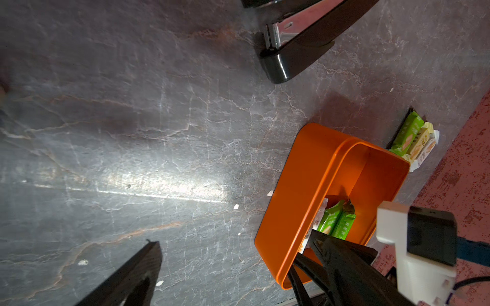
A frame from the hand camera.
Is the green packet near (414, 122) left or right of the robot hand? Reply in plain English.
Right, as far as I can tell.
How far in front of the tool tip does the green packet near (414, 122) sit along the gripper's axis, ignoring sideways offset? A rough figure will do. Reply in plain English.
About 235mm.
